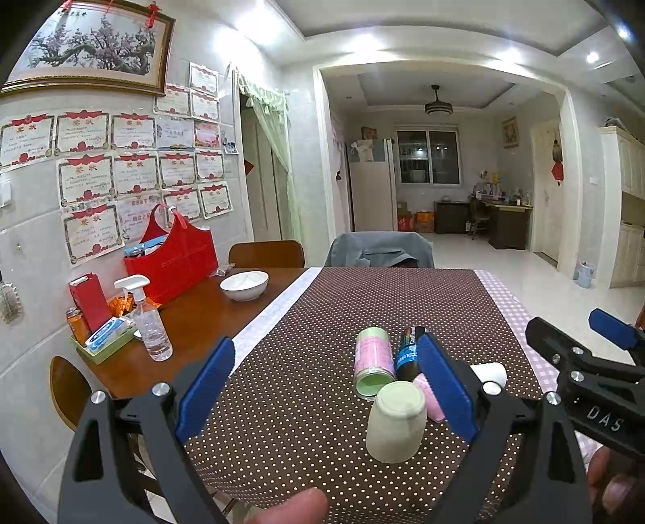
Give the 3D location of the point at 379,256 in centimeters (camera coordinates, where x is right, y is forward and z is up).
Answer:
(25.5, 112.6, 6.1)

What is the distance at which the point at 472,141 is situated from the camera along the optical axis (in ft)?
12.790

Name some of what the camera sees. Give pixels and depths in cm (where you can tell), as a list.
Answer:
- red basket (173,258): 82.0 cm
- clear spray bottle (147,323)
- brown dotted tablecloth (383,298): 68.5 cm
- pale green cup (397,427): 22.3 cm
- table (202,319): 65.8 cm
- white bowl (245,284)

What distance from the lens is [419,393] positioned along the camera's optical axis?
249 mm

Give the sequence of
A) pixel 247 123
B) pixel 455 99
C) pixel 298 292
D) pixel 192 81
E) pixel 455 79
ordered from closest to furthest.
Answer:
pixel 298 292
pixel 192 81
pixel 247 123
pixel 455 79
pixel 455 99

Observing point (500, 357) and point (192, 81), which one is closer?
point (500, 357)

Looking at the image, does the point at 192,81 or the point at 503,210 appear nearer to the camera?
the point at 192,81

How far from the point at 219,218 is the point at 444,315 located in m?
1.323

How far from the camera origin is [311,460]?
10.08 inches

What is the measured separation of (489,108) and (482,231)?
2.598 meters

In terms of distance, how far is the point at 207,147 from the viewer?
4.057 ft

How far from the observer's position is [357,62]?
2.120 m

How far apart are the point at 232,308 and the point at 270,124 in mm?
2186

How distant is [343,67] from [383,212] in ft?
7.629

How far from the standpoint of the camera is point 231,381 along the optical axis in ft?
1.356

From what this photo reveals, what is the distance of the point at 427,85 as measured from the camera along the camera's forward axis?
9.927ft

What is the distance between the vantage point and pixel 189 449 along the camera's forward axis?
10.13 inches

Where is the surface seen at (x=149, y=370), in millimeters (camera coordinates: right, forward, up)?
(-396, 428, -230)
